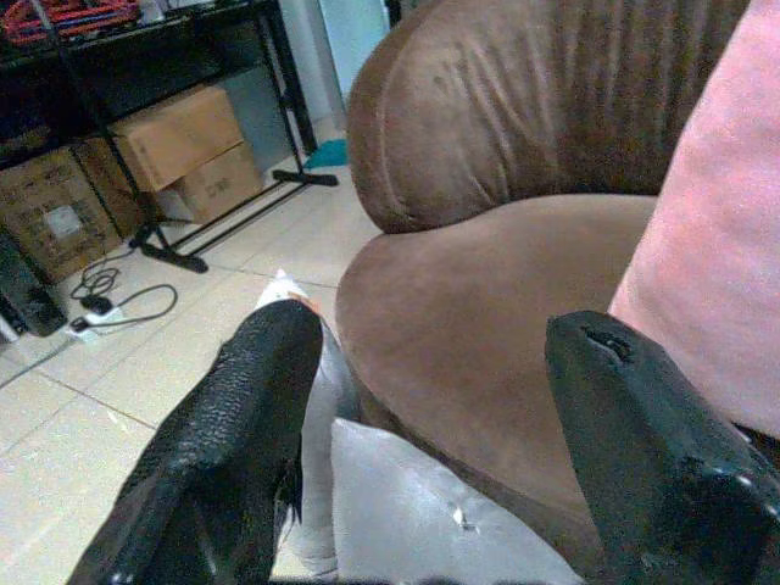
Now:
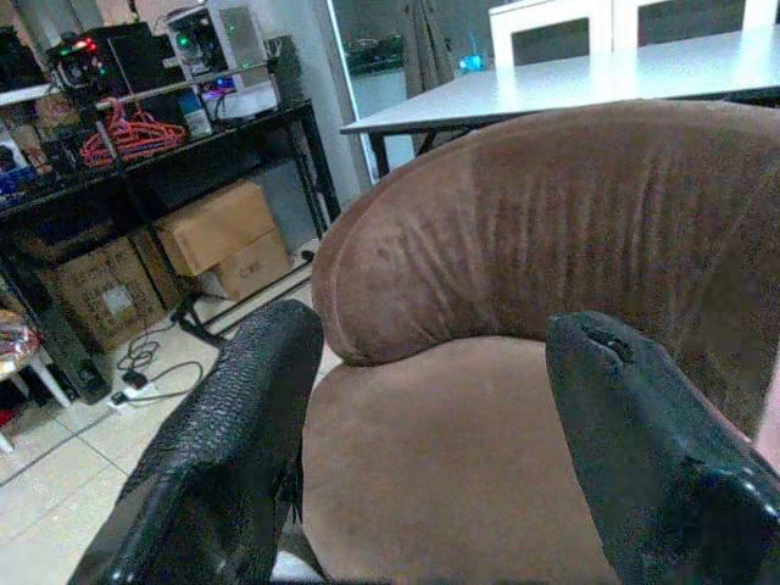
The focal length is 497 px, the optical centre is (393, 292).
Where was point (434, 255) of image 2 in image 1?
[498, 88]
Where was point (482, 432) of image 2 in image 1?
[600, 268]
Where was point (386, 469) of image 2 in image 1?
[493, 315]
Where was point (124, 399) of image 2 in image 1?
[86, 325]
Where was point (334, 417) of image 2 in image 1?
[397, 277]
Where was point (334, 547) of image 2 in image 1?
[442, 408]
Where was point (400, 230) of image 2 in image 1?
[459, 55]
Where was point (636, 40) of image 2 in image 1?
out of view
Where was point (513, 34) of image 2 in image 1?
out of view
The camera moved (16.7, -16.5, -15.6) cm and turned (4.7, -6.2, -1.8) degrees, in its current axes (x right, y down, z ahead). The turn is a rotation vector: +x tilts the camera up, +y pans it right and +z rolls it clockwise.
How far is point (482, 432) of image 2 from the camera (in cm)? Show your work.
Same point in image 1: (600, 268)
Lens distortion: small
With the camera's turn undone = (600, 268) rotated by (-4.7, 6.2, 1.8) degrees = (666, 316)
Shift in x = 666 − 482 = 184 px
Pixels from centre = 666 − 393 = 273 px
Depth = (focal length × move right − pixels from centre × move ahead) ÷ shift = (497 × 16.7 − 273 × (-15.6)) ÷ 184 = (8299.9 − (-4258.8)) ÷ 184 = 12558.7 ÷ 184 = 68.3 cm
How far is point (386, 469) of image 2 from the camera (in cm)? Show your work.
Same point in image 1: (493, 315)
Lens distortion: small
With the camera's turn undone = (493, 315) rotated by (-4.7, 6.2, 1.8) degrees = (550, 362)
Shift in x = 550 − 386 = 164 px
Pixels from centre = 550 − 393 = 157 px
Depth = (focal length × move right − pixels from centre × move ahead) ÷ shift = (497 × 16.7 − 157 × (-15.6)) ÷ 164 = (8299.9 − (-2449.2)) ÷ 164 = 10749.1 ÷ 164 = 65.5 cm
